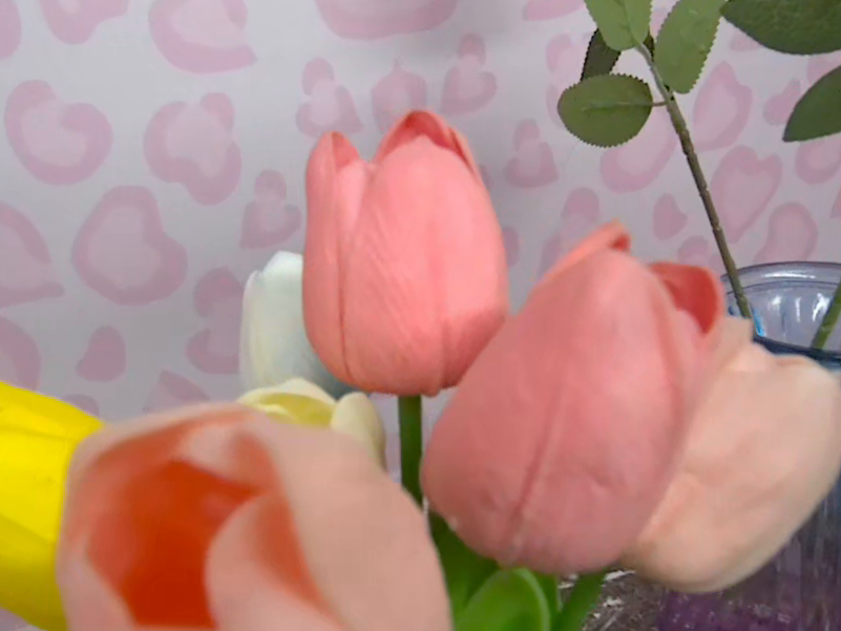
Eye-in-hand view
1. From the viewpoint of someone standing in front of the camera but facing toward the lens, on which side, left or right, does the pink tulip at (x=405, y=257) sit relative to the salmon-pink tulip at (x=552, y=455)? Format: JSON
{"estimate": "right"}
2. Interpolating halfway from the pink tulip at (x=405, y=257) toward the salmon-pink tulip at (x=552, y=455), is the new point to the right or left of where you started? Format: JSON
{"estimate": "right"}
3. Discarding the one that sits higher in the picture, which of the salmon-pink tulip at (x=552, y=455) or the pink tulip at (x=405, y=257) is kept? Format: JSON
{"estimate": "the salmon-pink tulip"}
